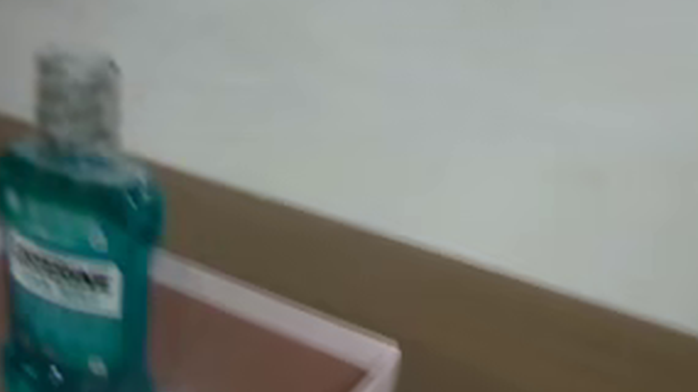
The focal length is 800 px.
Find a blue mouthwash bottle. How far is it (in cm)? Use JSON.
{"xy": [79, 199], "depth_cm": 32.5}
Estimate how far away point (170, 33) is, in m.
0.68
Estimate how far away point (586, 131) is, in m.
0.58
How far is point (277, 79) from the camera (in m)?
0.66
